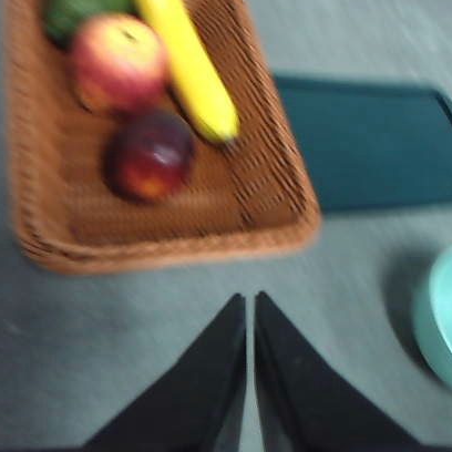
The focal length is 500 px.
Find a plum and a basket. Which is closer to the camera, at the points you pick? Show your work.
Plum: pixel (151, 156), depth ≈ 32.5 cm
Basket: pixel (38, 243), depth ≈ 27.2 cm
Compare the depths: 27.2 < 32.5
Closer to the camera: basket
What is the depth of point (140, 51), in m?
0.355
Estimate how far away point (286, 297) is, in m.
0.384
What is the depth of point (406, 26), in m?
0.665
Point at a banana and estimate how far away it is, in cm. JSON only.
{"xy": [177, 37], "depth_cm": 40.8}
